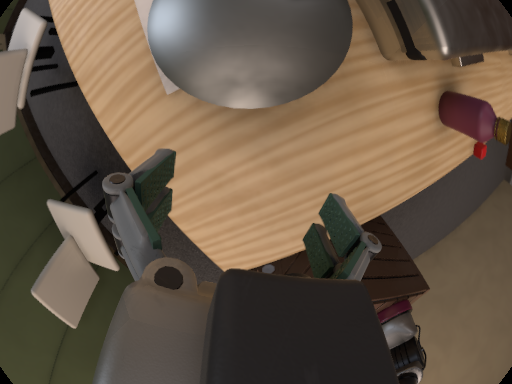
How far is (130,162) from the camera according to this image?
0.23 metres

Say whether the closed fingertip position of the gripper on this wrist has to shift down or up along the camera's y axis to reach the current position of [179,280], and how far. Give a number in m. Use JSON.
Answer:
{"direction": "down", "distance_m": 0.017}

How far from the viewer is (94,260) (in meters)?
0.82

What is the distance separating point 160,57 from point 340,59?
169 millimetres

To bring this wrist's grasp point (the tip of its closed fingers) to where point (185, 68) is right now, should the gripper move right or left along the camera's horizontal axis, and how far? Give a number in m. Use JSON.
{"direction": "left", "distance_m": 0.057}

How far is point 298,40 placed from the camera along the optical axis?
12.0 centimetres

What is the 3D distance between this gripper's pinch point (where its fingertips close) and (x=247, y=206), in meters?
0.13

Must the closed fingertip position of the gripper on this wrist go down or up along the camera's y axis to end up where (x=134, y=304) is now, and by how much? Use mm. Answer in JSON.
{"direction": "down", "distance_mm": 19}

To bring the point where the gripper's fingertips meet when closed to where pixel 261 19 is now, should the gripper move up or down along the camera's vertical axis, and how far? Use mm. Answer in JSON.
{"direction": "up", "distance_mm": 151}

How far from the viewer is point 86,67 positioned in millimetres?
142

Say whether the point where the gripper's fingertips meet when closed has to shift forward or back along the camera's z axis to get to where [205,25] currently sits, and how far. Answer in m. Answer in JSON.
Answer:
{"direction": "back", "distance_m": 0.026}

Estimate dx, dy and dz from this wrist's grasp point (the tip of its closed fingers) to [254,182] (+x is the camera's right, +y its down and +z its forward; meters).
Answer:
(0.004, -0.020, 0.111)

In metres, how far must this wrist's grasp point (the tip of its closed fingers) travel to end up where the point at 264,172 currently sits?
0.11

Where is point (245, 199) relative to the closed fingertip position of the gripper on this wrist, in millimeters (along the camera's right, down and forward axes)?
(-9, 3, 124)

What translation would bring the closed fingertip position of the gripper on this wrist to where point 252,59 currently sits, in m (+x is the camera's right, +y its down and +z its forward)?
(0.003, -0.119, -0.005)

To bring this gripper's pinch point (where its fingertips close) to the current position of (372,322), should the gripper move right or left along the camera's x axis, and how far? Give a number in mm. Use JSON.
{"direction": "right", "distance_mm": 27}

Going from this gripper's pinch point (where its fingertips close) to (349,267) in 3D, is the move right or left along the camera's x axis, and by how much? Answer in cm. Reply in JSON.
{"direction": "right", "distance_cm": 4.6}

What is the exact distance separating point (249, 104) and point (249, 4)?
97 millimetres

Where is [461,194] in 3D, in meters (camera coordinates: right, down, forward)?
(2.454, 0.030, 1.248)

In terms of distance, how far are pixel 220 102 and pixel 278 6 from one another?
0.11m
